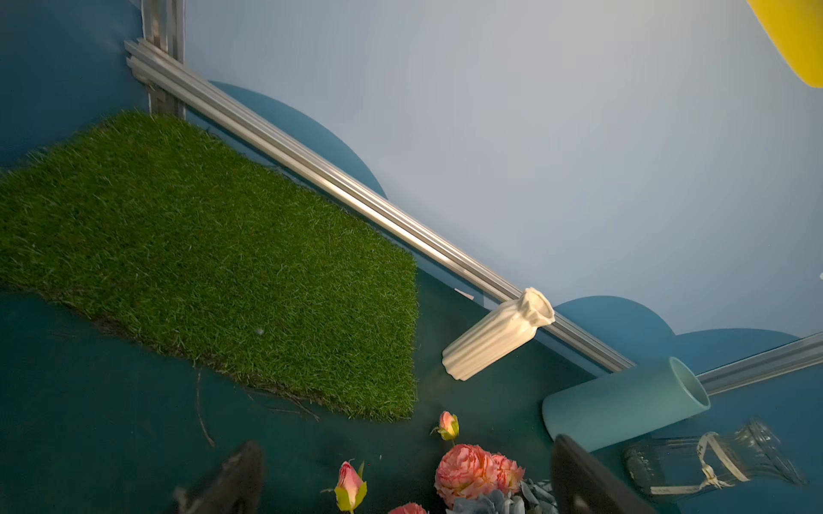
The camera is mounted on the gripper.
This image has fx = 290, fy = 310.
(1) How far is the pink bloom near (467, 470) from the fingertips, broken down into sideways, up-down and forward-back?
(1) right by 0.068 m; down by 0.230 m; forward by 0.131 m
(2) left by 0.068 m; up by 0.230 m; forward by 0.131 m
(3) left by 0.068 m; down by 0.230 m; forward by 0.131 m
(4) right by 0.068 m; up by 0.230 m; forward by 0.131 m
Solution: (1) right by 0.068 m; down by 0.230 m; forward by 0.131 m
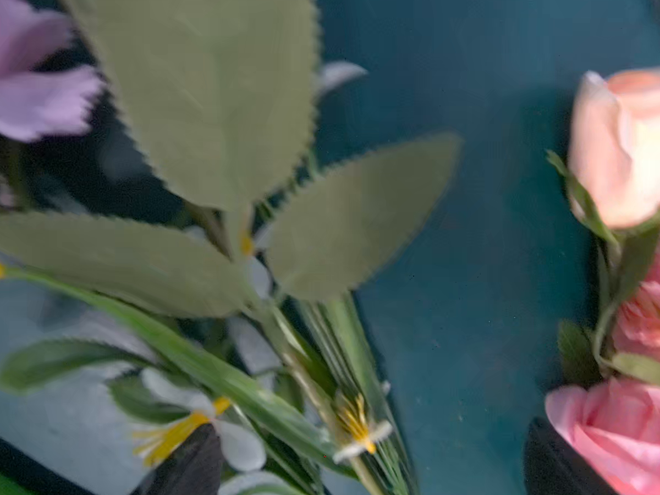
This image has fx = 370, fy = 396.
(2) How far is the pink rose near (644, 117) from the fingertips, broken down into sideways, up-down and forward-back?
(1) left by 0.090 m; down by 0.061 m; forward by 0.060 m
(2) left by 0.090 m; up by 0.061 m; forward by 0.060 m
(3) right by 0.090 m; down by 0.061 m; forward by 0.060 m
(4) right by 0.090 m; up by 0.061 m; forward by 0.060 m
Solution: (4) right by 0.090 m; up by 0.061 m; forward by 0.060 m
